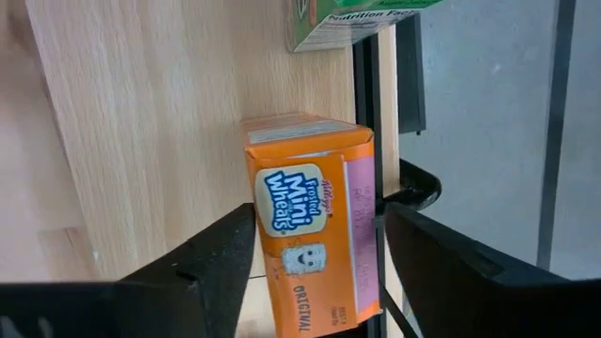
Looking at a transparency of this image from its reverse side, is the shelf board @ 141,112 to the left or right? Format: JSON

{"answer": "right"}

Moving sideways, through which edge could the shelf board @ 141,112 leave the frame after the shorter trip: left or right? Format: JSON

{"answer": "left"}

